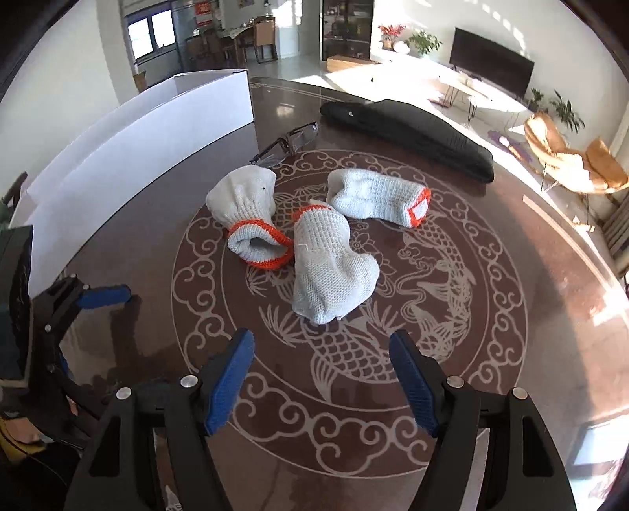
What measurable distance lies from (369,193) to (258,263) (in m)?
0.115

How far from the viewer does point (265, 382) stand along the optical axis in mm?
154

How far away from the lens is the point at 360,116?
317 mm

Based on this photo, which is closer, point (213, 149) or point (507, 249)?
point (507, 249)

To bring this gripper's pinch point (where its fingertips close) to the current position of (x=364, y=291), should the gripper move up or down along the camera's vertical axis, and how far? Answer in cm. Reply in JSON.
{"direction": "up", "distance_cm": 2.3}

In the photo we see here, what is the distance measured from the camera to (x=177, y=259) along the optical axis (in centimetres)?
20.8

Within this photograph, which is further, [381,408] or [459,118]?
[459,118]

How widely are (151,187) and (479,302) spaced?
424 millimetres

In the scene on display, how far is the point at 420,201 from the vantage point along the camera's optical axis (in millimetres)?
192

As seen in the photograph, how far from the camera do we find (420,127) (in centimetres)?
28.9

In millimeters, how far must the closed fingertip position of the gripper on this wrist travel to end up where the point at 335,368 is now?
46

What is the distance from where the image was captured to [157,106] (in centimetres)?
21.2

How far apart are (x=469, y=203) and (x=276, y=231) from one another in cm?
23.7

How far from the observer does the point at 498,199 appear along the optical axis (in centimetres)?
26.1

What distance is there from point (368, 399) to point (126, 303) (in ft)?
0.766

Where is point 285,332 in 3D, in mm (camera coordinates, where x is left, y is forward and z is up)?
(25, 174, -46)

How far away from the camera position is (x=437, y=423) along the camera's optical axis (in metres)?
0.057

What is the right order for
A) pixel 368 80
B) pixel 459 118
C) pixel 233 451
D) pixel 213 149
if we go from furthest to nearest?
1. pixel 368 80
2. pixel 459 118
3. pixel 213 149
4. pixel 233 451

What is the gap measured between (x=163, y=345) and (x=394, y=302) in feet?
0.638

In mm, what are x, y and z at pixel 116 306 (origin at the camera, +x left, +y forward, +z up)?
(205, 180, -36)

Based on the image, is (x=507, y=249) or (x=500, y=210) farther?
(x=500, y=210)

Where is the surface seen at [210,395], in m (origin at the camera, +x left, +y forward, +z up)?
(0.036, 0.067, -0.042)

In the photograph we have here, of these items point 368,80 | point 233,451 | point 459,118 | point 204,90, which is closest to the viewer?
point 233,451

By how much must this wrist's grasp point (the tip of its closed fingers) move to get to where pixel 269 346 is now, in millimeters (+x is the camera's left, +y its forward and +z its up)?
(37, 39, -19)

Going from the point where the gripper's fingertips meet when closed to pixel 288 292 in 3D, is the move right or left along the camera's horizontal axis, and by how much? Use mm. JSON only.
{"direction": "left", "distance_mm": 25}

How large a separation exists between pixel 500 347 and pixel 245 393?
213 mm

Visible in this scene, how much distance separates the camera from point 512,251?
21.5 centimetres
